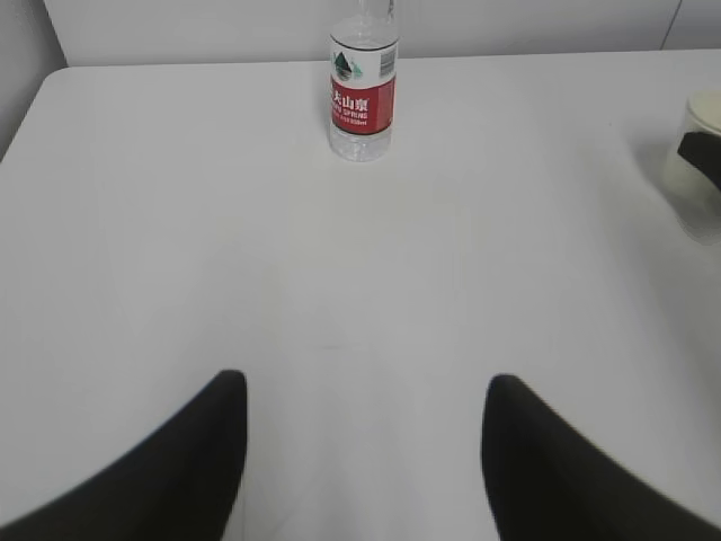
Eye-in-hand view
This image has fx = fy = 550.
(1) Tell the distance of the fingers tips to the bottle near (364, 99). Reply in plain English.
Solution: Distance from the claw tips to the bottle near (364, 99) is estimated at 16.4 inches.
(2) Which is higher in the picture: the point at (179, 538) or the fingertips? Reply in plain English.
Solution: The fingertips are higher in the picture.
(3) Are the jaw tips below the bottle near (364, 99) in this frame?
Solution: Yes.
